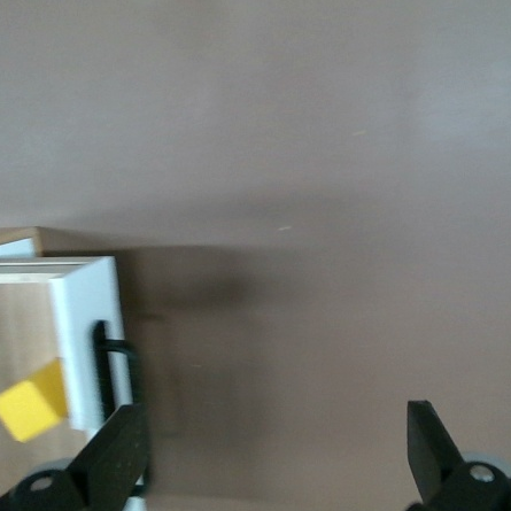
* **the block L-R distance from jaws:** 25.3 centimetres left
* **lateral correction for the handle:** 18.1 centimetres left
